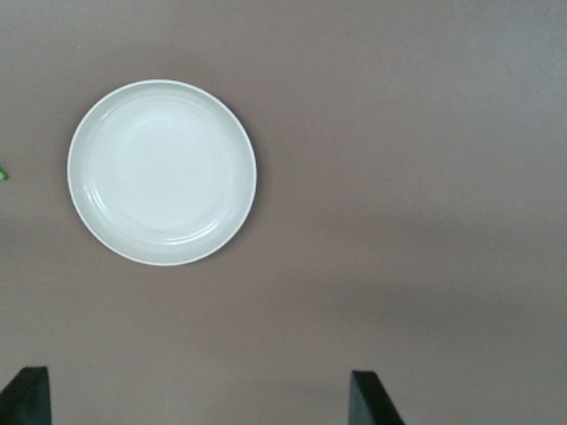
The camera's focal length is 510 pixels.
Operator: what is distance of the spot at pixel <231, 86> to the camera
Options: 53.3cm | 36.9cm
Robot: 53.3cm
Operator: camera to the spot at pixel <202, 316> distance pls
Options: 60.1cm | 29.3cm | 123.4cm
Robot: 60.1cm
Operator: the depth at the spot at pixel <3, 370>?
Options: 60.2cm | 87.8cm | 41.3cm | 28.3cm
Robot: 60.2cm
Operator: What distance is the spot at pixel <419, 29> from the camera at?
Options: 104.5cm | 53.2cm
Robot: 53.2cm
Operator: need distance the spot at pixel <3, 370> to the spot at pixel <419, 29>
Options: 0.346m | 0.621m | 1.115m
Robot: 0.621m
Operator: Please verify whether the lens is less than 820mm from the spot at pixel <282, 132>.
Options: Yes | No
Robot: Yes
